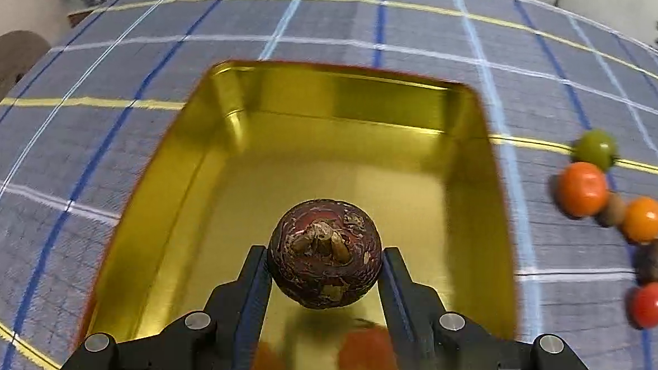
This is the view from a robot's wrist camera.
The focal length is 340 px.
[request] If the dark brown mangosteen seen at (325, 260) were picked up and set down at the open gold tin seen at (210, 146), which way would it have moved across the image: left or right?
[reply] Left.
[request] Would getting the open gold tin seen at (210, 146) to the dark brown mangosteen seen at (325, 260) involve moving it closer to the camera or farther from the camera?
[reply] Closer.
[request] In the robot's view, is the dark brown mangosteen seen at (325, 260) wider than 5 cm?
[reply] No.
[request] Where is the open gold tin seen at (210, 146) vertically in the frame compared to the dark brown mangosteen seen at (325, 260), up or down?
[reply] Up.
